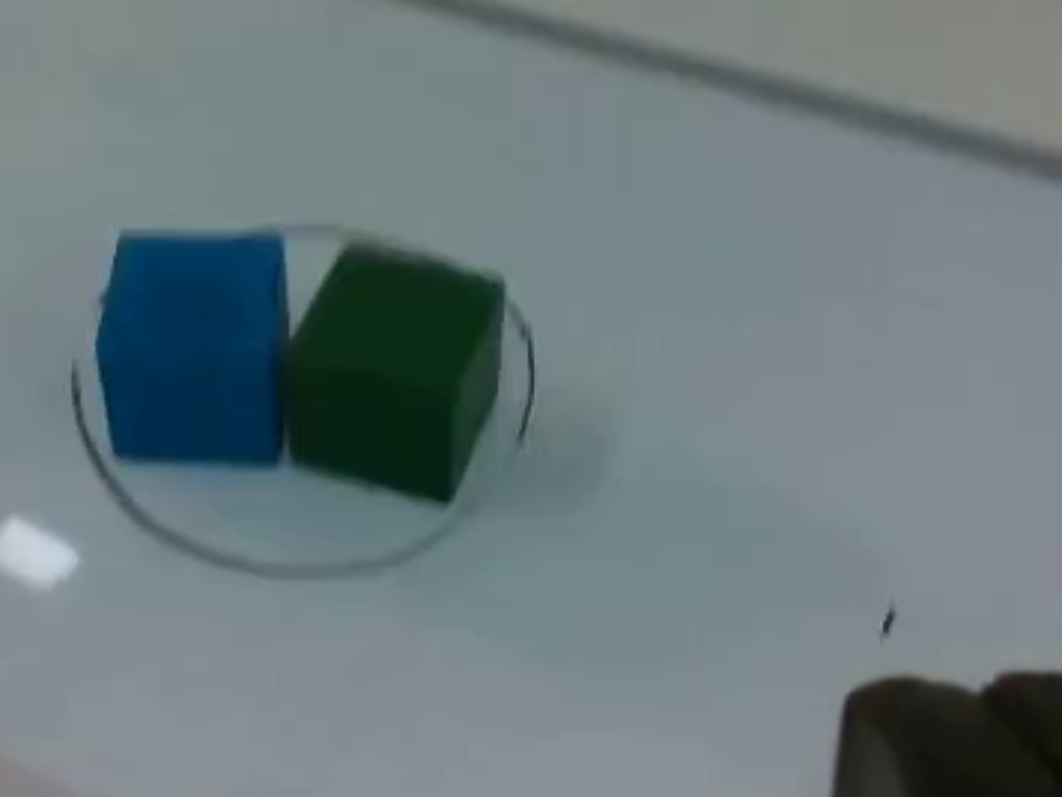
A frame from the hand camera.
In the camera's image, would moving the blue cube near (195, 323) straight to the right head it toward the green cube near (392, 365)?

Yes.

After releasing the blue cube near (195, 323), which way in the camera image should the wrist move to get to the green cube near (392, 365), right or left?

Right.

